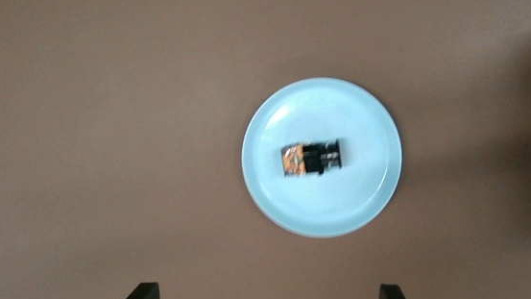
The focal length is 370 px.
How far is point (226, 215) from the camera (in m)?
0.477
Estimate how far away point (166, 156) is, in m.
0.472
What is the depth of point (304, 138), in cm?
44.1
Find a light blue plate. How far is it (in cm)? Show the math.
Pixel: (331, 203)
Edge pixels: (242, 157), (400, 157)
Size in the image = 400 - 242 = 158 px
Physical size ≈ 18.5 cm
Depth = focal length * physical size / size in the image = 370 * 18.5 / 158 = 43.3 cm
